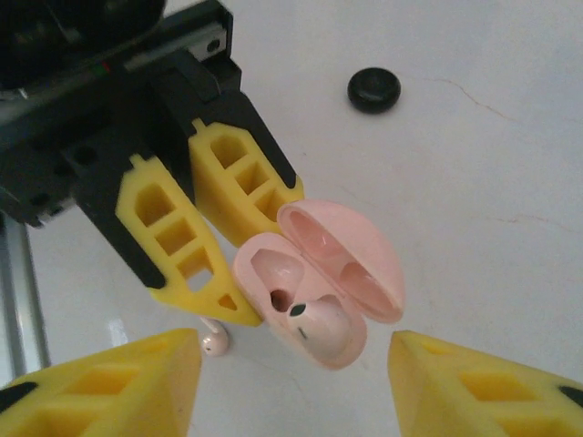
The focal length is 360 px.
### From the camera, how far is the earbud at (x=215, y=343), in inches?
Close to 9.4 in.

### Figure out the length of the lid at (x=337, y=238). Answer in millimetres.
That's around 41 mm.

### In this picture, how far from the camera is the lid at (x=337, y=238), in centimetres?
9.7 cm, roughly.

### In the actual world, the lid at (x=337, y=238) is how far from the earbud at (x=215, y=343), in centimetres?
Estimated: 17.5 cm.

